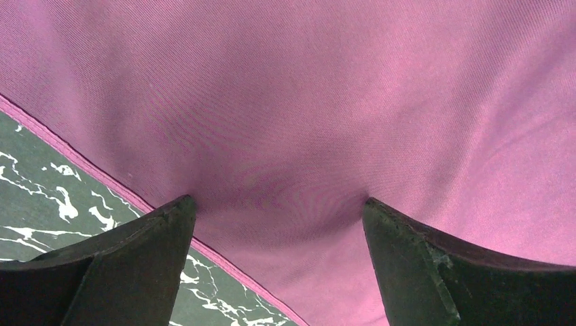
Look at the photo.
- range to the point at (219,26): 10.6 cm
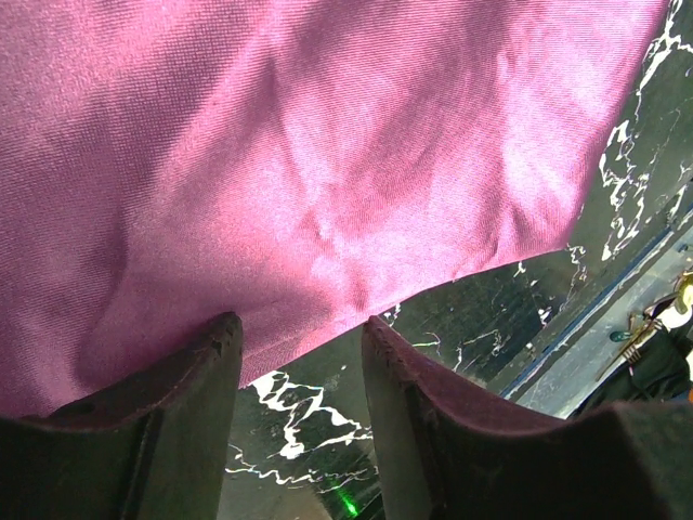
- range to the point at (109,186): 9.2 cm
